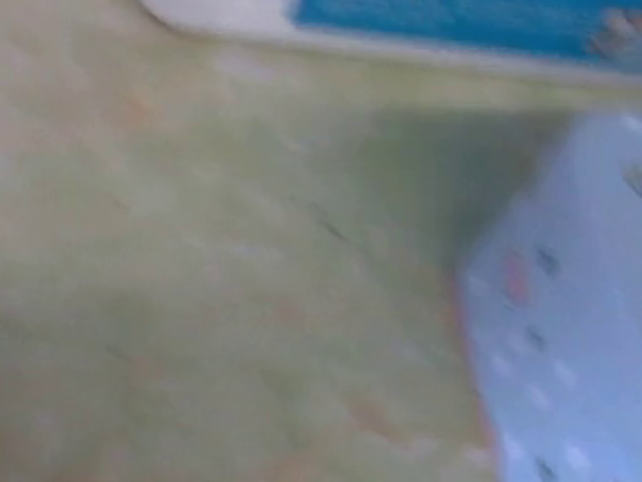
From where the picture was taken, pixel column 395, row 253 is about 11.1 in away.
The Euclidean distance from pixel column 638, row 341 to pixel column 381, row 147 measures 5.0 in.
A straight line from pixel column 188, row 192 to pixel column 3, row 372 would be 3.1 in long.
Seen from the camera, pixel column 381, row 147 lies at a depth of 11.8 in.
